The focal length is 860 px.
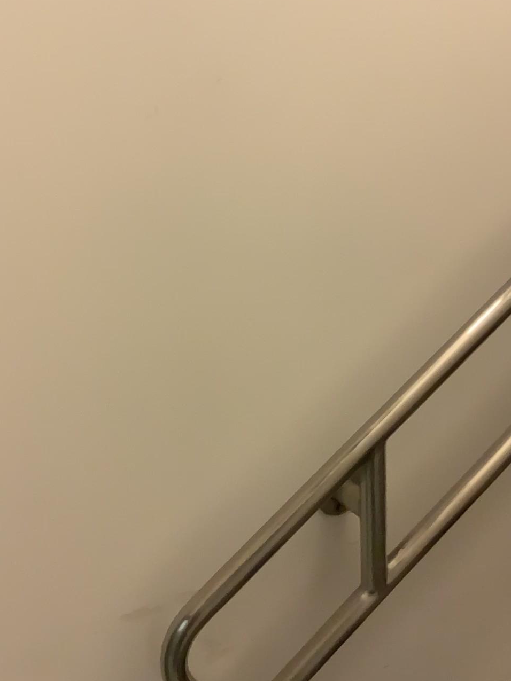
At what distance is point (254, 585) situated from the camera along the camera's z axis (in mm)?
1156

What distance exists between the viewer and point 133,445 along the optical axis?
1021mm

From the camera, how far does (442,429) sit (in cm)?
124

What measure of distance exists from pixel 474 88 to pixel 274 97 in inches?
11.8

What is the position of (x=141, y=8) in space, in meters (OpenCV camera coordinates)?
(-0.12, -0.35, 0.90)

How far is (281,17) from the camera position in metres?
0.98

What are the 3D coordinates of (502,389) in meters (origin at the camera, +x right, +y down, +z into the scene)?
(0.36, 0.07, 1.28)

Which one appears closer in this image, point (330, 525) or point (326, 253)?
point (326, 253)

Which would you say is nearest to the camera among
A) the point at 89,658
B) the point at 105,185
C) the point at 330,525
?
the point at 105,185

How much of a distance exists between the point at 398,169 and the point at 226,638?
0.65 metres

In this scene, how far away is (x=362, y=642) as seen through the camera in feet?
4.10

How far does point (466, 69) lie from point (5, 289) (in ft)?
2.15

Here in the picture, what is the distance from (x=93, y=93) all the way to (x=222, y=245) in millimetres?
230

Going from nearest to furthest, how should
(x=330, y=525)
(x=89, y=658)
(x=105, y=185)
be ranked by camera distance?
(x=105, y=185), (x=89, y=658), (x=330, y=525)

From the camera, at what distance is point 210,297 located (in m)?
1.02

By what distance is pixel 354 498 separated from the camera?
1123mm

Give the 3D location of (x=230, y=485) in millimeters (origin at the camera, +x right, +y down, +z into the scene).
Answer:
(-32, 184, 1098)

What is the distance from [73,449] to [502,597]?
763mm

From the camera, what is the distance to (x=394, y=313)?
45.4 inches

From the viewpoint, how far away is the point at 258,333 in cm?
106

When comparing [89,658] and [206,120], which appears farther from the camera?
[89,658]

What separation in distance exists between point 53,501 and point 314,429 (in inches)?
13.7
